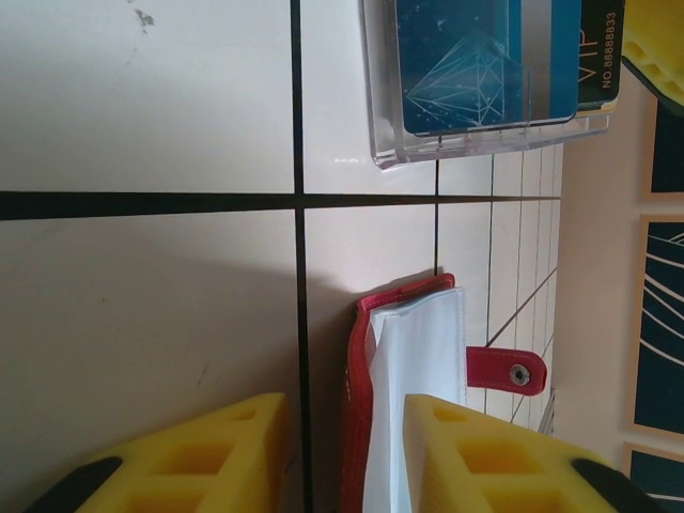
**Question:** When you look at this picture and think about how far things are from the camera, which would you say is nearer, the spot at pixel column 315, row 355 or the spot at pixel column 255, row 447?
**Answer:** spot at pixel column 255, row 447

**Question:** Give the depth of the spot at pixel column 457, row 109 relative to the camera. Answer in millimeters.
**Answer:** 134

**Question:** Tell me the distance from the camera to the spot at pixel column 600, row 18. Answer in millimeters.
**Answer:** 145

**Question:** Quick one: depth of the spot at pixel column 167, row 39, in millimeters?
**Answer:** 76

